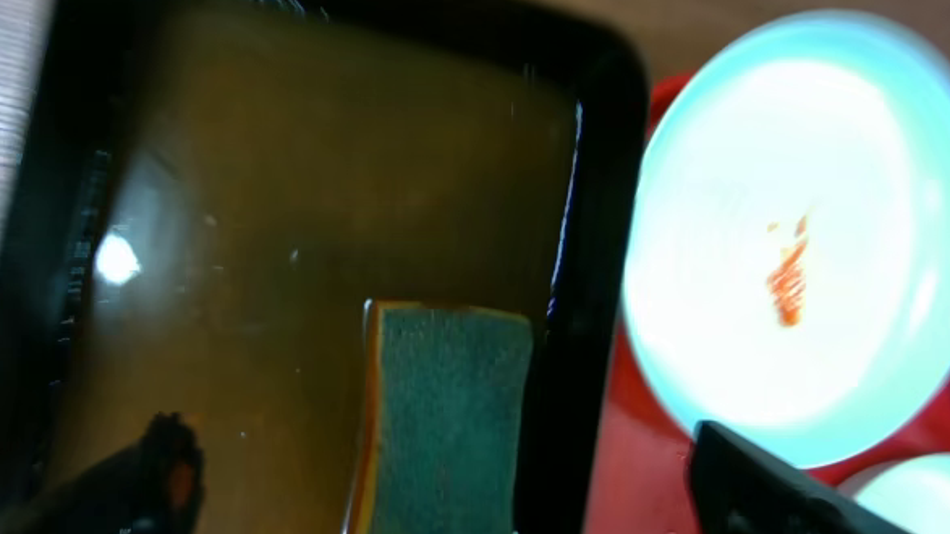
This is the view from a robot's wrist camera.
**Would someone who claims the plate at pixel [793, 290] lies left of the image centre be mistaken?**
yes

**Is the plate at pixel [793, 290]'s pixel x-coordinate less than half the image width?**
no

